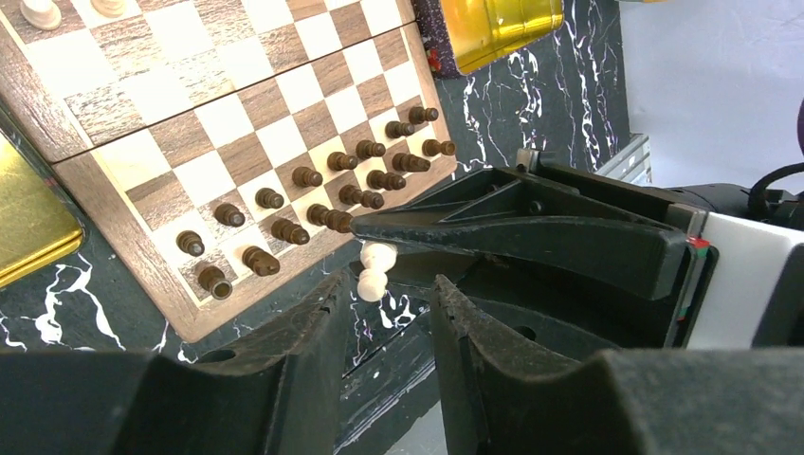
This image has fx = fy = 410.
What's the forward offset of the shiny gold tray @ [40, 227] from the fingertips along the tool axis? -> Ignoring sideways offset, the shiny gold tray @ [40, 227] is ahead of the fingertips along the approach axis by 8 centimetres.
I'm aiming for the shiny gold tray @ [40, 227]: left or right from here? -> Compared with the jaws, the shiny gold tray @ [40, 227] is off to the left.
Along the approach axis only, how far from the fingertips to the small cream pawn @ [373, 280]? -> Looking down the gripper's axis, the fingertips are behind the small cream pawn @ [373, 280] by 1 centimetre.
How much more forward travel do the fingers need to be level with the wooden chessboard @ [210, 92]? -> In the pointing direction, the distance still to close between the jaws and the wooden chessboard @ [210, 92] is 16 centimetres.
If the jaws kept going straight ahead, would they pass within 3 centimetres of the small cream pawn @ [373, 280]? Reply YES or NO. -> YES
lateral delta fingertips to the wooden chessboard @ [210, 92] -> Measured left/right from the fingertips, the wooden chessboard @ [210, 92] sits 12 centimetres to the left.
